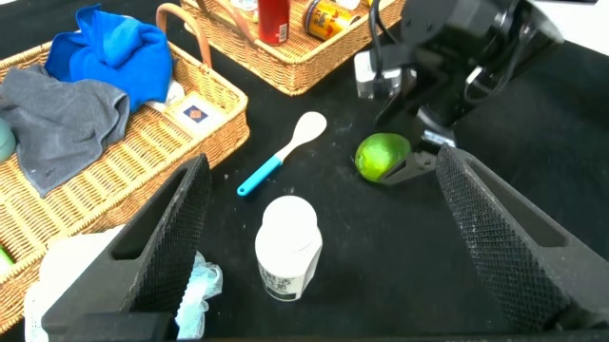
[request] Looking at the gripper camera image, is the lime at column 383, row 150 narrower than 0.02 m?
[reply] no
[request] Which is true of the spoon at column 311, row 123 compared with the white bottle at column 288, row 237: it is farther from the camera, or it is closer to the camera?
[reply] farther
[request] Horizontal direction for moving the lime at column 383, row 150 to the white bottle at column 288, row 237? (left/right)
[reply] left
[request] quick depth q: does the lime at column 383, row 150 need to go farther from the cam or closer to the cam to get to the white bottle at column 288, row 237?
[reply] closer
